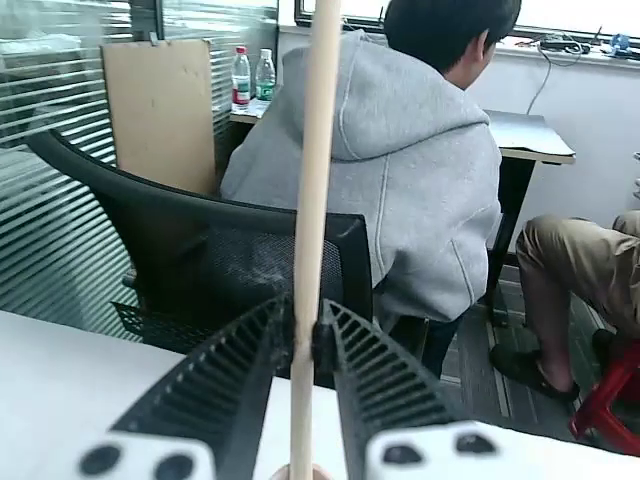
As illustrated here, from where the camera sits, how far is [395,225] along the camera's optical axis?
24.66 inches

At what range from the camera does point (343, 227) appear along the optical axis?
1.552 feet

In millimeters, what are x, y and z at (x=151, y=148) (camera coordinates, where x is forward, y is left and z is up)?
(1003, 398, 204)

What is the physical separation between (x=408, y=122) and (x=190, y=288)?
15.66 inches

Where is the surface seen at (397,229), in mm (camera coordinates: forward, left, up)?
(626, -92, 15)

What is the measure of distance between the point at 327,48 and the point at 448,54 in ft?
2.345

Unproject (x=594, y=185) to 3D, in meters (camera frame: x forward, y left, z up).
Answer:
(1.904, -1.107, 0.231)

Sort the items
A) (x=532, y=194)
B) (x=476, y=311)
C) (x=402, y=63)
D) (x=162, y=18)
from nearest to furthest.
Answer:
(x=402, y=63)
(x=162, y=18)
(x=476, y=311)
(x=532, y=194)

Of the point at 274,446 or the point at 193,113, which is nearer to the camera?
the point at 274,446

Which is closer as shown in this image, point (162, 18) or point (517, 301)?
point (162, 18)

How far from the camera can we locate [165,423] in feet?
0.272

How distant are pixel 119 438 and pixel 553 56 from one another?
6.611 ft

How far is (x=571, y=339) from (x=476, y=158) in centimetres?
116.8

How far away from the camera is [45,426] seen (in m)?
0.406

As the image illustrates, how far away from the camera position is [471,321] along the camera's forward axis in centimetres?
155.7

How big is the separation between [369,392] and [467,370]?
1367mm

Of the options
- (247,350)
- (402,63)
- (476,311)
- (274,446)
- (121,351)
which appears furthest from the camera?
(476,311)

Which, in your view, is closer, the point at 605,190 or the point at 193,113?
the point at 193,113

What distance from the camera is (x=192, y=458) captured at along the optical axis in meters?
0.073

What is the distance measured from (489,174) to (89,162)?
0.525 m

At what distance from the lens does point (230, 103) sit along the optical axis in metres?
1.507

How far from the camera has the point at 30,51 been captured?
0.710m

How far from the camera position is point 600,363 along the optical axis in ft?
4.704
